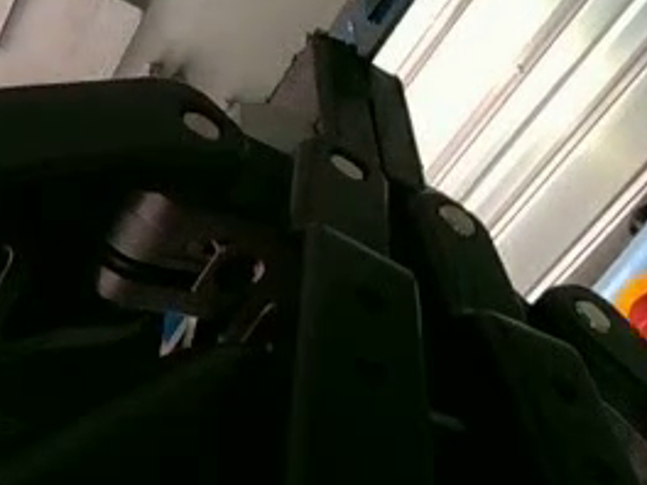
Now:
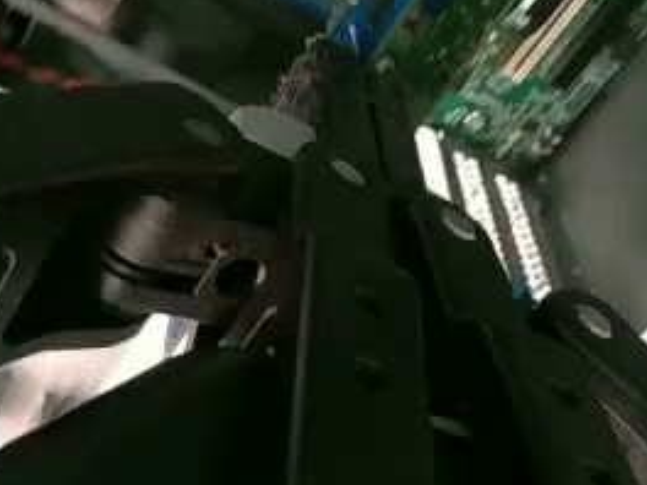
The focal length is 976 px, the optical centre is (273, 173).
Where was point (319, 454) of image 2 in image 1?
on the gripper
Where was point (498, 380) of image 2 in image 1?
on the gripper
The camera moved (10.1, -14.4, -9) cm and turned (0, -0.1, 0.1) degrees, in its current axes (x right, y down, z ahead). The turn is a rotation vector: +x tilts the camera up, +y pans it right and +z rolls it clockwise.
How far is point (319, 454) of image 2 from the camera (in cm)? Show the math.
Same point in image 1: it moves with the camera, so can't triangulate
Estimated depth ≈ 7.4 cm
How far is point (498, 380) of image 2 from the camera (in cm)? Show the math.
Same point in image 1: it moves with the camera, so can't triangulate
Estimated depth ≈ 9.6 cm
